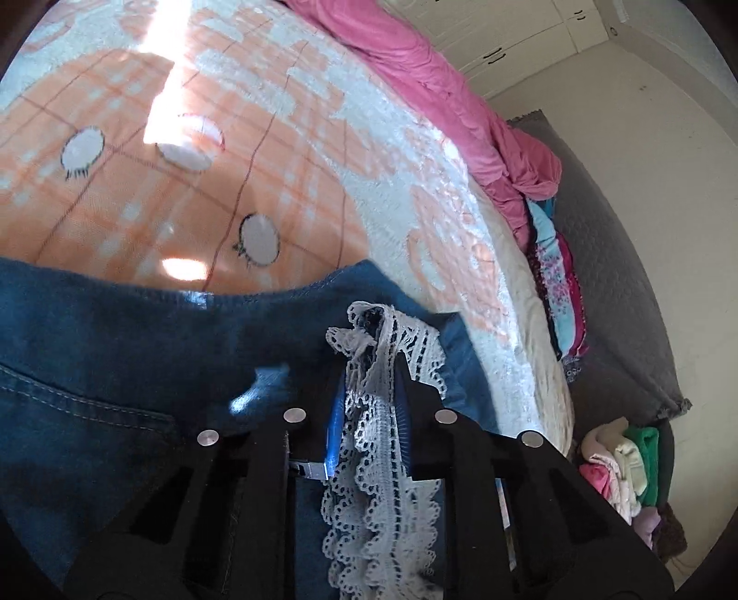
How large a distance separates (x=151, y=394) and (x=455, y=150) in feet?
2.28

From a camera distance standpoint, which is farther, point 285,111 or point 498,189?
point 498,189

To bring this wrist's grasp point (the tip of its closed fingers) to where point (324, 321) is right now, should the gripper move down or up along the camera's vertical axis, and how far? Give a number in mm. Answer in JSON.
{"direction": "up", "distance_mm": 22}

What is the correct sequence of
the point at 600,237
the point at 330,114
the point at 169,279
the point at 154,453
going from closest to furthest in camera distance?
the point at 154,453 → the point at 169,279 → the point at 330,114 → the point at 600,237

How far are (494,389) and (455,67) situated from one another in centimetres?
285.3

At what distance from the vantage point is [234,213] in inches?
5.25

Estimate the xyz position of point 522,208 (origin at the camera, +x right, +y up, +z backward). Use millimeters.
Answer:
(596, 330, -952)

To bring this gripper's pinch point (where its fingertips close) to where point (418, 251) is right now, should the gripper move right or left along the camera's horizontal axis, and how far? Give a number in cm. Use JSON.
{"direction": "right", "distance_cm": 4.7}

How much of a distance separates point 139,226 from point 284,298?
0.08 meters

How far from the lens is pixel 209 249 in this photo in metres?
0.12

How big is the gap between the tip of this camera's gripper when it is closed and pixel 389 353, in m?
0.01

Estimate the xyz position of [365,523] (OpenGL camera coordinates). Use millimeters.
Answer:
(-2, -100, -94)

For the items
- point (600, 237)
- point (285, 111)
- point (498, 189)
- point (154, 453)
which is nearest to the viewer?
point (154, 453)

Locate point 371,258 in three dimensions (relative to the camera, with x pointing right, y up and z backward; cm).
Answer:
(0.2, 2.5, -20.7)

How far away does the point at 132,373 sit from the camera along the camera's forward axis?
0.07 m

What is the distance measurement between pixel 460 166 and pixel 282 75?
19.81 inches

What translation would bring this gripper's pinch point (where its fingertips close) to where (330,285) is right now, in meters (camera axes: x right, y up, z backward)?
(-0.019, 0.039, -0.014)

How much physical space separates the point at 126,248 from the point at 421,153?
0.44 metres

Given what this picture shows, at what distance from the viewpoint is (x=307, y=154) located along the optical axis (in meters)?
0.20

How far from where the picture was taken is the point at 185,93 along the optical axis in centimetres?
12.4

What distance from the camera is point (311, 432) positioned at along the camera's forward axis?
0.07 meters

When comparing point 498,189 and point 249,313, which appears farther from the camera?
point 498,189

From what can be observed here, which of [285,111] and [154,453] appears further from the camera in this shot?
[285,111]

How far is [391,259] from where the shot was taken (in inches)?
8.90

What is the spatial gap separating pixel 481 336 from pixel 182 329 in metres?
0.30

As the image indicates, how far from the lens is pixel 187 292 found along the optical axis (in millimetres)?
96

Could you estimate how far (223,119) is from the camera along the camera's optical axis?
0.14 metres
